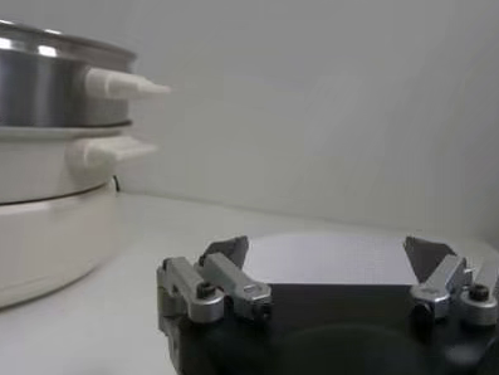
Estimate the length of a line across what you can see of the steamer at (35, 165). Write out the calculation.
Real size ~ 21.8 cm
Endpoints: (35, 28), (35, 297)
Size in pixels = 297 - 28 = 269 px
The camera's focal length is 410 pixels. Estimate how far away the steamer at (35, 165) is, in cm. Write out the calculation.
Depth = focal length * real size / size in pixels = 410 * 21.8 / 269 = 33.2 cm
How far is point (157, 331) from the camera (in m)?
0.334
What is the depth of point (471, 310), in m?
0.145
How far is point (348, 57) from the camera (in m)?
0.704
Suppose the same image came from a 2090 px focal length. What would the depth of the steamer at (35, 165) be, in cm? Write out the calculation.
Depth = focal length * real size / size in pixels = 2090 * 21.8 / 269 = 169.4 cm
